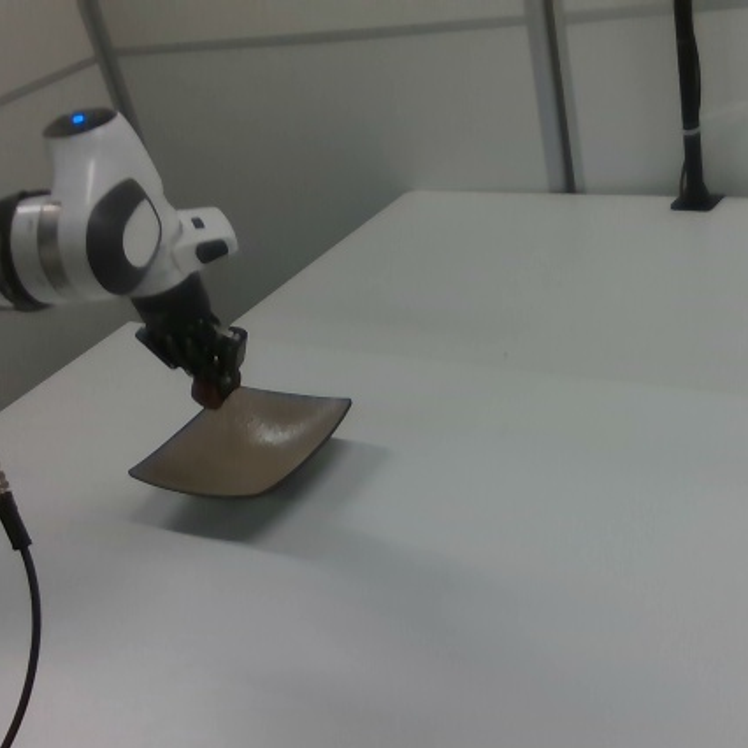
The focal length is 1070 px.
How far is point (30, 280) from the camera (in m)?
0.954
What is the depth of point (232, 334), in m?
1.155
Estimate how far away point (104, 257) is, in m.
0.943
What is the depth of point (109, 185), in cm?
96.8
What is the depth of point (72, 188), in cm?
95.2
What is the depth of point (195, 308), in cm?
112.5
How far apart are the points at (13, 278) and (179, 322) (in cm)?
19.8
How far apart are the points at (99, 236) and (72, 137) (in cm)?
10.3
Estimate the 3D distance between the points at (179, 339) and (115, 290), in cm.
21.1
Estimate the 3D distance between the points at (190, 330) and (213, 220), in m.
0.127
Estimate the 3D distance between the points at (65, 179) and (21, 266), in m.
0.087
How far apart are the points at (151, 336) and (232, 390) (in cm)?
10.7
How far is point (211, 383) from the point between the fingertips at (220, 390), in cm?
1.5
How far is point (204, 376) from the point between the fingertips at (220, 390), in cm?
2.5
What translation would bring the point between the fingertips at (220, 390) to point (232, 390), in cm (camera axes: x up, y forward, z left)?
-0.1, -2.1, -1.9
